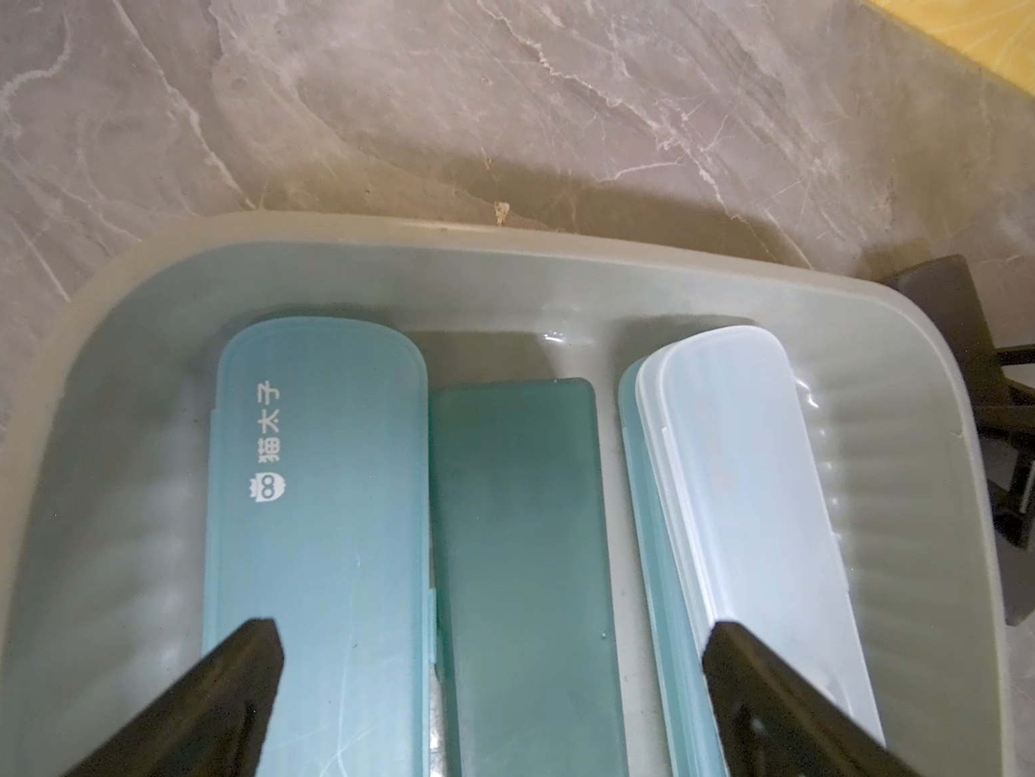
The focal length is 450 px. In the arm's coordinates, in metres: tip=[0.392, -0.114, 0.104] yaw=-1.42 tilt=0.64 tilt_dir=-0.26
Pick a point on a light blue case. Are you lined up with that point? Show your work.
Light blue case: pixel (317, 458)
Spot straight below the gripper: (425, 560)
Offset right in the image ≈ -0.039 m
Offset up in the image ≈ 0.036 m
Image right, in the arm's axes = (cos(yaw), sin(yaw)) = (cos(-1.42), sin(-1.42)) = (0.150, -0.989)
Image up, in the arm's axes = (-sin(yaw), cos(yaw)) = (0.989, 0.150)
Move = offset right · image right + offset up · image up = -0.039 · (0.150, -0.989) + 0.036 · (0.989, 0.150) = (0.030, 0.044) m
New position = tip + move = (0.392, -0.114) + (0.030, 0.044) = (0.422, -0.070) m
Length of the move = √(0.030² + 0.044²) = 0.053 m
Lined up (within 0.02 m)? 0.053 ≥ 0.02, so no
